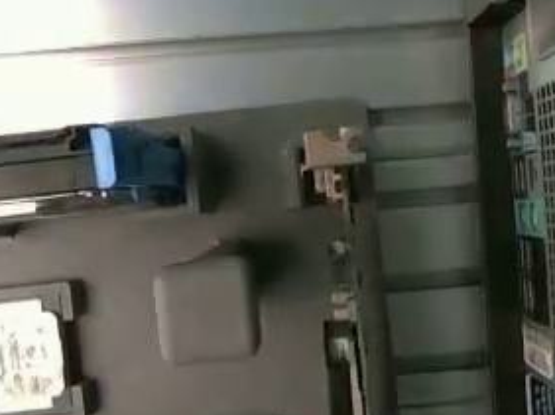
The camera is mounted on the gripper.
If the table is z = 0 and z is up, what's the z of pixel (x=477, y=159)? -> approximately 1.6 cm
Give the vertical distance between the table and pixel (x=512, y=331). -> approximately 1.7 cm
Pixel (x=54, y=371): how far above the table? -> approximately 2.1 cm
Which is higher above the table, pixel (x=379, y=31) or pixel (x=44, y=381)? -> pixel (x=44, y=381)
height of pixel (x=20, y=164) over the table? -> approximately 15.4 cm
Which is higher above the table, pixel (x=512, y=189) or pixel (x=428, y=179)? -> pixel (x=512, y=189)
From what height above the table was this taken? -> approximately 36.9 cm
